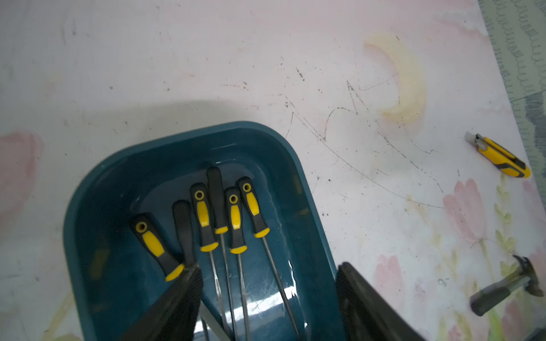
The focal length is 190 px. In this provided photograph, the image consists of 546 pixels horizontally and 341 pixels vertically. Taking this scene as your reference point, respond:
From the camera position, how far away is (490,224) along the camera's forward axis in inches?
13.43

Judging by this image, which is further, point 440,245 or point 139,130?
point 440,245

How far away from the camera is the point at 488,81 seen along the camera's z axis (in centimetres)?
41.7

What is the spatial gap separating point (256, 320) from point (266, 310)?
13 mm

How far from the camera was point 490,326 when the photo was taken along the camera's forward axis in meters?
0.301

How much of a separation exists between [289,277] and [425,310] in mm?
217

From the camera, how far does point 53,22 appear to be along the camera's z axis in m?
0.183

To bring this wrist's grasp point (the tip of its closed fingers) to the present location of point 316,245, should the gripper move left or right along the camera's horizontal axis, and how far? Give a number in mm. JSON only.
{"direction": "right", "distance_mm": 43}

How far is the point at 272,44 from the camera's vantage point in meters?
0.257

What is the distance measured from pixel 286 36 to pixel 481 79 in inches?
17.79

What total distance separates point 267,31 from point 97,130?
8.81 inches

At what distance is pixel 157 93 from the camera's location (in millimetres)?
203

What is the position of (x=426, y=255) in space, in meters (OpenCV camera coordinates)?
(0.235, 0.125, 0.285)

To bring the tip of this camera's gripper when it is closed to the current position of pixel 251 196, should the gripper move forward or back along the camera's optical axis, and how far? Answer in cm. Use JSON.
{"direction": "forward", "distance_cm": 10.5}

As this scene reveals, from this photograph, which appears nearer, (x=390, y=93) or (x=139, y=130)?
(x=139, y=130)

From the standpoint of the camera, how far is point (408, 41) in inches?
13.82

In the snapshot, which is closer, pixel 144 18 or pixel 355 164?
pixel 144 18

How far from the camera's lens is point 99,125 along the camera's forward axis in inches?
7.17

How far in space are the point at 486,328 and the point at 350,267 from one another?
16.73 inches

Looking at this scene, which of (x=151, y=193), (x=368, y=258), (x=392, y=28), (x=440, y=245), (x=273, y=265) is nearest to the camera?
(x=151, y=193)

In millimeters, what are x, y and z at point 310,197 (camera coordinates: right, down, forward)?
(36, 25, 166)

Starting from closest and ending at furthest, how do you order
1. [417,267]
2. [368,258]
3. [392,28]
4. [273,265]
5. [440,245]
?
[273,265] → [368,258] → [417,267] → [440,245] → [392,28]

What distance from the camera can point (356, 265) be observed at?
0.246 meters

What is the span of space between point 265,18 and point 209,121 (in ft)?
0.527

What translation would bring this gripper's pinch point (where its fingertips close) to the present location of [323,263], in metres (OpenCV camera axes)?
(0.048, 0.030, 0.074)

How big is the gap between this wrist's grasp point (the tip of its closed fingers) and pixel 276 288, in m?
0.135

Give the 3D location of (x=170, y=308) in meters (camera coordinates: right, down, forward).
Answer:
(-0.031, 0.042, 0.061)
